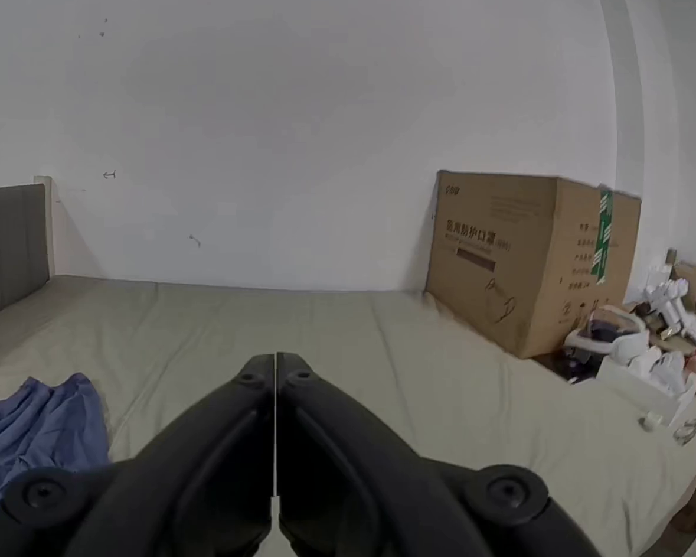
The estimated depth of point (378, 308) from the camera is 1154 mm.
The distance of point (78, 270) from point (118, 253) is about 195 mm.
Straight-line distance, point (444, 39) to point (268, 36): 746 mm.
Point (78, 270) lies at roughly 991 mm from the camera.
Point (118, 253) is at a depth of 1024 mm.
